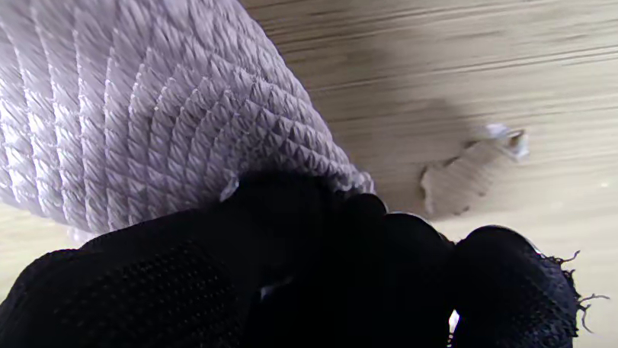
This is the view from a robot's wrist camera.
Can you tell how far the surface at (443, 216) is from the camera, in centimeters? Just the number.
14.4

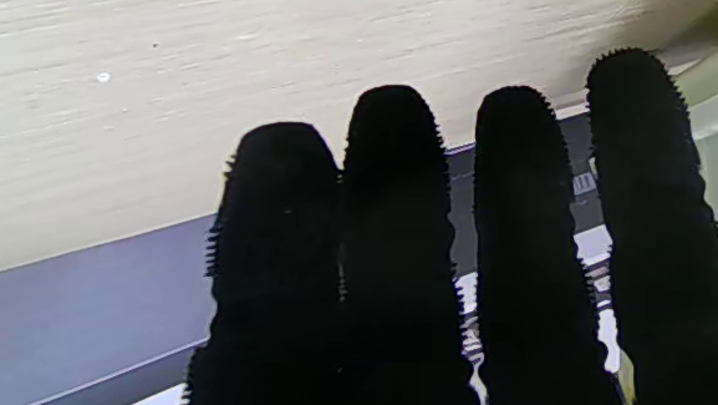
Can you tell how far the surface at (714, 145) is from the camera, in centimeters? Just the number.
29.7

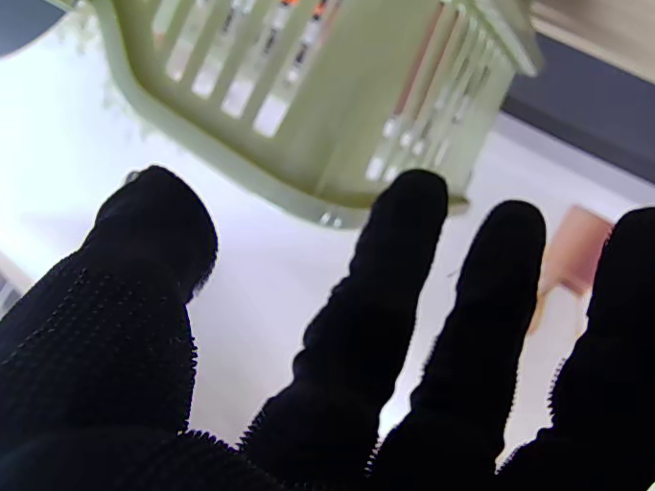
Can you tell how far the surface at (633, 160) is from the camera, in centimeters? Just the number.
51.6

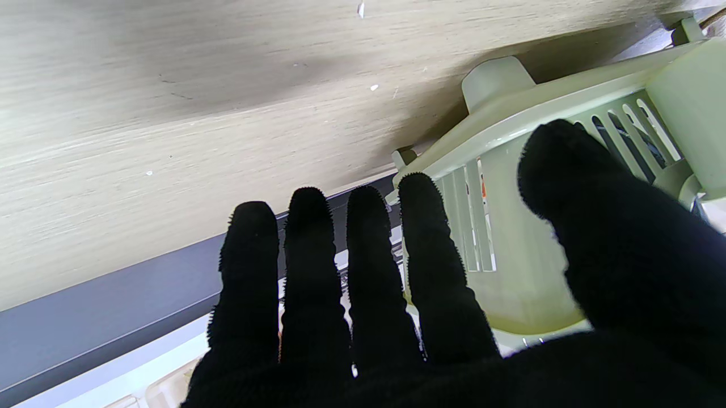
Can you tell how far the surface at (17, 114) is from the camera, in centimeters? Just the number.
11.3

